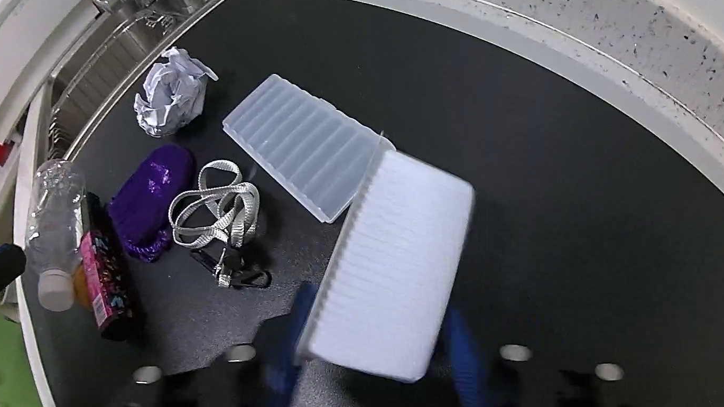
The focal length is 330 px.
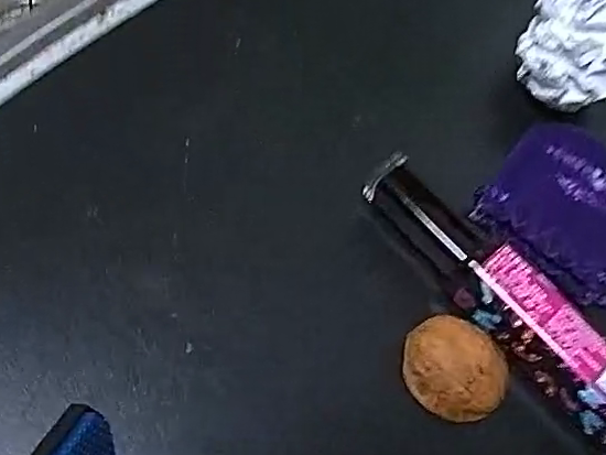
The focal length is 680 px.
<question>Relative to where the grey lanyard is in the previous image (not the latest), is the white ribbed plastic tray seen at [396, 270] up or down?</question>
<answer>down</answer>
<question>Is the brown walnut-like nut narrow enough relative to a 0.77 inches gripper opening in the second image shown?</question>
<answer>Nope</answer>
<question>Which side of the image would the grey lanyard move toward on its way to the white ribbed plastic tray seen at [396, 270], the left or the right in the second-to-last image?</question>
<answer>right</answer>
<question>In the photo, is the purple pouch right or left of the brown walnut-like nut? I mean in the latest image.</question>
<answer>right</answer>
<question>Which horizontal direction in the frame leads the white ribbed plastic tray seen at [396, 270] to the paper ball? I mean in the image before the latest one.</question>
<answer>left</answer>
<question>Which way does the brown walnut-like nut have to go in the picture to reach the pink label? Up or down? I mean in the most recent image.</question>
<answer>up</answer>
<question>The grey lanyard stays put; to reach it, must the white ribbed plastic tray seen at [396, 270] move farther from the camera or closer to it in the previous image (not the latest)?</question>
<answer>farther</answer>
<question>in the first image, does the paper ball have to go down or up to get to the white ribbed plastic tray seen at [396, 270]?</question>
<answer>down</answer>
